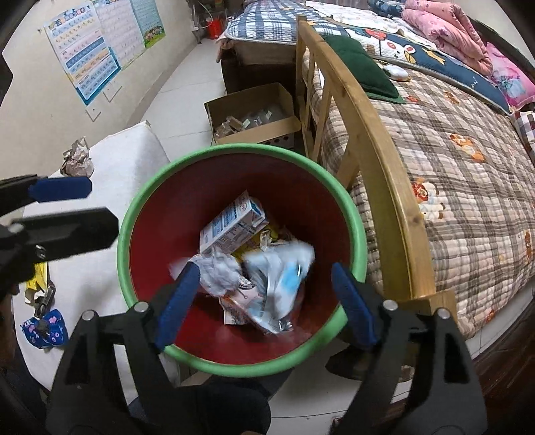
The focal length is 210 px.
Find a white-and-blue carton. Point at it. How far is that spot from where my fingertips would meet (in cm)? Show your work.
Where the fingertips would meet: at (268, 267), depth: about 12.9 cm
White-and-blue carton: at (234, 224), depth: about 27.1 cm
Ahead = object depth - fingertip depth = 27.1 - 12.9 = 14.2 cm
Right of the fingertips: about -4.3 cm
Down from the fingertips: about -1.8 cm
Total distance = sqrt(ahead^2 + right^2 + down^2) = sqrt(14.2^2 + (-4.3)^2 + (-1.8)^2) = 14.9 cm
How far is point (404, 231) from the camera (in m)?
0.118
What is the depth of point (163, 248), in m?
0.248
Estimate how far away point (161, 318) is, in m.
0.066
